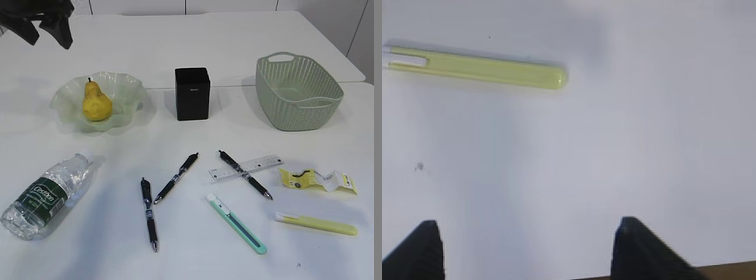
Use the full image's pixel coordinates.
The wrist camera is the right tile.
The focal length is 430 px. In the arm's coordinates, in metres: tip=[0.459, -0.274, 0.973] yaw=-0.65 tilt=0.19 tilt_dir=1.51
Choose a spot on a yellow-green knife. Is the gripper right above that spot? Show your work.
Yellow-green knife: at (472, 69)
Where the gripper would land: (547, 107)
Error right in the picture: about -0.049 m
Error up in the picture: about 0.025 m
Picture right, in the arm's axes = (cos(yaw), sin(yaw)) = (cos(-0.65), sin(-0.65)) = (0.796, -0.605)
Picture up, in the arm's axes = (-sin(yaw), cos(yaw)) = (0.605, 0.796)
Move = error right * picture right + error up * picture up = -0.049 * (0.796, -0.605) + 0.025 * (0.605, 0.796) = (-0.024, 0.050) m
New position = tip + move = (0.459, -0.274) + (-0.024, 0.050) = (0.435, -0.224) m
Length of the move = sqrt((-0.024)^2 + 0.050^2) = 0.055 m
Lined up (within 0.02 m)? 0.055 >= 0.02, so no
